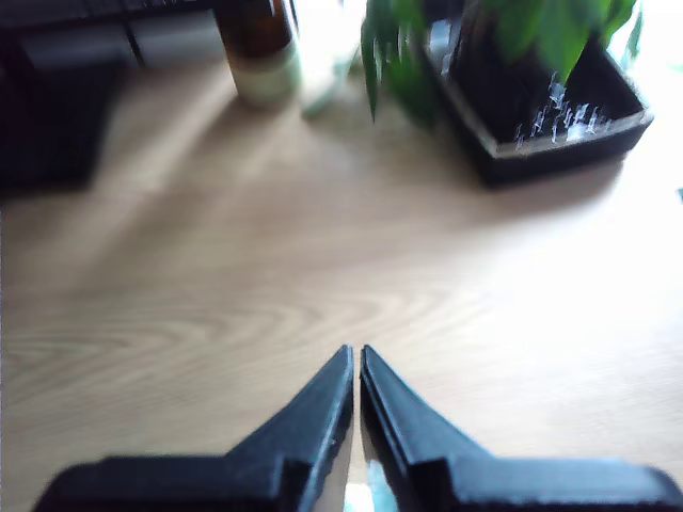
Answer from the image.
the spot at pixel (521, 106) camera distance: 38.6 cm
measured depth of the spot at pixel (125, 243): 37.9 cm
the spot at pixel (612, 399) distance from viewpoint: 27.4 cm
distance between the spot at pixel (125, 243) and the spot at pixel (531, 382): 30.9 cm
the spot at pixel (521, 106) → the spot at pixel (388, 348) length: 22.5 cm
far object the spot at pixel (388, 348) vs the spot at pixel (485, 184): The spot at pixel (485, 184)
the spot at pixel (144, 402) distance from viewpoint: 30.4 cm
